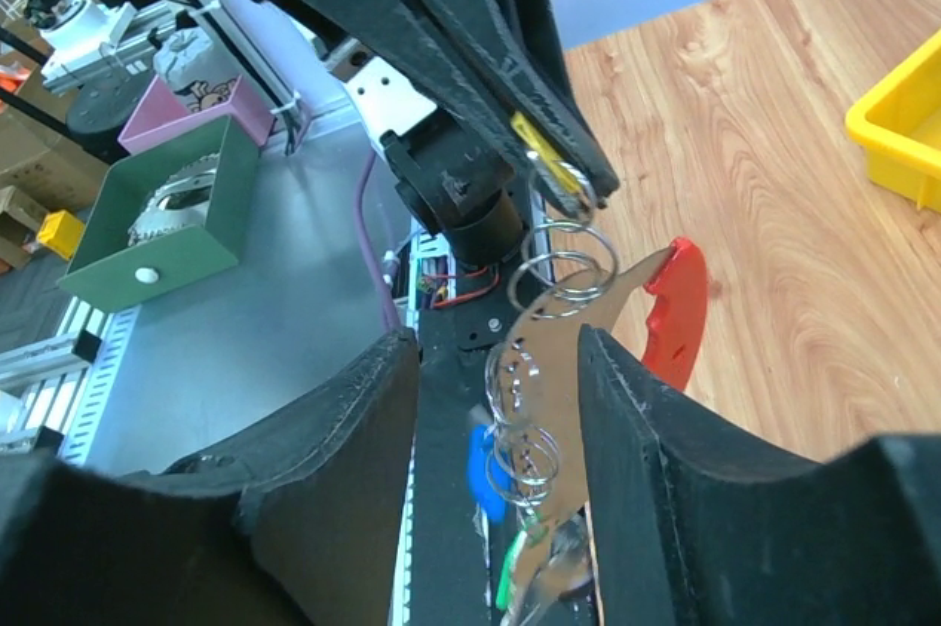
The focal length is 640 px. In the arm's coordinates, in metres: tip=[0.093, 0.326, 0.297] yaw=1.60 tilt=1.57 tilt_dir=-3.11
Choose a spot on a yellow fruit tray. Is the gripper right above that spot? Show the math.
Yellow fruit tray: at (909, 120)
Spot straight below the gripper: (661, 603)
Error right in the picture: about 0.230 m
Error up in the picture: about 0.290 m
Picture right, in the arm's axes = (cos(yaw), sin(yaw)) = (cos(1.60), sin(1.60)) = (-0.029, 1.000)
Picture up, in the arm's axes = (-sin(yaw), cos(yaw)) = (-1.000, -0.029)
Move = error right * picture right + error up * picture up = 0.230 * (-0.029, 1.000) + 0.290 * (-1.000, -0.029) = (-0.297, 0.222) m
Goal = tip + move = (0.093, 0.326) + (-0.297, 0.222) = (-0.204, 0.548) m
Length of the move = sqrt((-0.297)^2 + 0.222^2) = 0.371 m
Lined up (within 0.02 m)? 0.371 >= 0.02, so no
